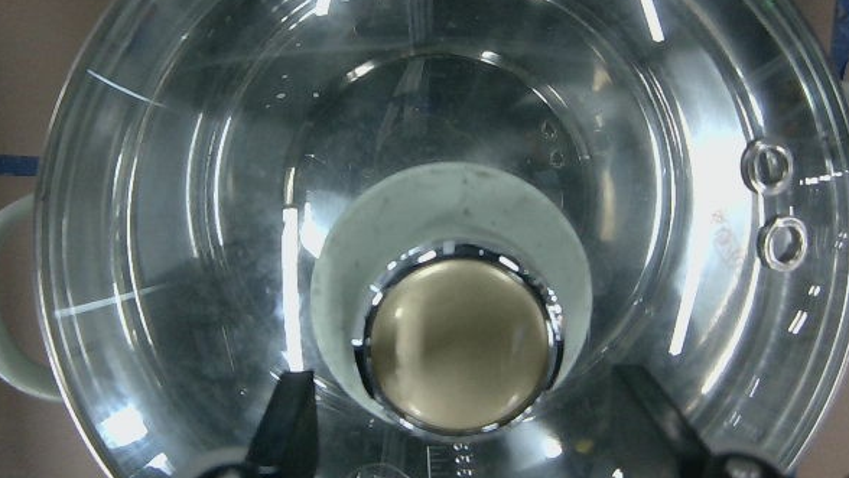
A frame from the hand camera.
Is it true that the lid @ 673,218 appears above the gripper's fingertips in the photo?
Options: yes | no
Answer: yes
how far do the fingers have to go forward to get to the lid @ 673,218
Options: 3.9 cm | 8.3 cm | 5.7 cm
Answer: 8.3 cm
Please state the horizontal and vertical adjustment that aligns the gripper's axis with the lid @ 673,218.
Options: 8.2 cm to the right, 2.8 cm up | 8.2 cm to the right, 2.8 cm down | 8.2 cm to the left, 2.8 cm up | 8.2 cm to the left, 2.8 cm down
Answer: 8.2 cm to the right, 2.8 cm up
